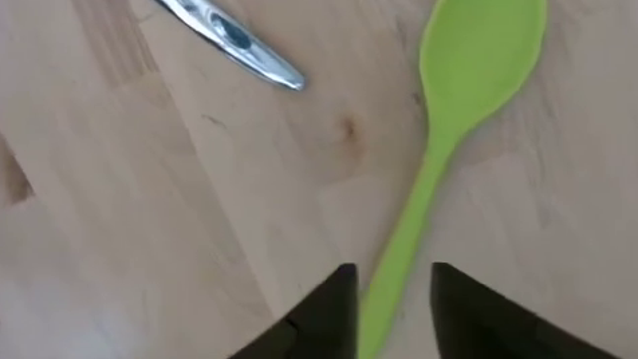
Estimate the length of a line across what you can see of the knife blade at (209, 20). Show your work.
Real span ~ 1.5 cm
Opposite edges: (198, 35), (219, 8)
Span in pixels = sqrt((219 - 198)**2 + (35 - 8)**2) = 34 px
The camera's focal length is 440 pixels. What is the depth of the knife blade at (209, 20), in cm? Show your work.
Depth = focal length * real span / span in pixels = 440 * 1.5 / 34 = 19.4 cm
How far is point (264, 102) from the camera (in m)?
0.197
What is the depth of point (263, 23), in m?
0.186
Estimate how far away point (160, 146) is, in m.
0.209
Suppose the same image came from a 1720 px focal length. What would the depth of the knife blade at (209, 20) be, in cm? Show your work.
Depth = focal length * real span / span in pixels = 1720 * 1.5 / 34 = 75.9 cm
